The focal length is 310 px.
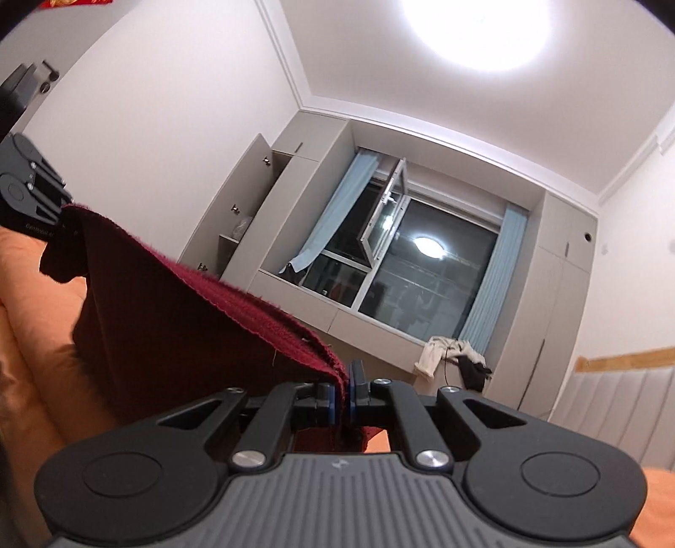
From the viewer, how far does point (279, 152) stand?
102.31 inches

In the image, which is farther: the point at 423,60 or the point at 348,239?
the point at 348,239

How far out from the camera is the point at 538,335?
187.1 cm

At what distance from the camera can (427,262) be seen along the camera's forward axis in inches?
119.18

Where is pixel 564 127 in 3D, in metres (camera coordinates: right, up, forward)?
(1.666, 1.233, 1.651)

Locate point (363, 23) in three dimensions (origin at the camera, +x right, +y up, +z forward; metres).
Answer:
(0.160, 1.976, 1.665)

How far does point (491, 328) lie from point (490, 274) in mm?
466

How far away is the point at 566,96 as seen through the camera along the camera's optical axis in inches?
54.98

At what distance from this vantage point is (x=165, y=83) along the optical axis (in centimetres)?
138.1

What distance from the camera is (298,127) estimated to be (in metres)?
2.641

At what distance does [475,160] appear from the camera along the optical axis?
7.654ft

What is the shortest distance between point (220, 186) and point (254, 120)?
2.091 ft

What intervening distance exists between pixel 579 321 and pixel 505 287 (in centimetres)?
74.7

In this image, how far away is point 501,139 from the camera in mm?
2168

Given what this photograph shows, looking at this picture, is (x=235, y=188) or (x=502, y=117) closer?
(x=502, y=117)

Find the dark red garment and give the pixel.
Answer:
(177, 312)

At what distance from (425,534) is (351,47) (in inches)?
108.75

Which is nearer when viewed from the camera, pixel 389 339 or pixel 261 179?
pixel 389 339
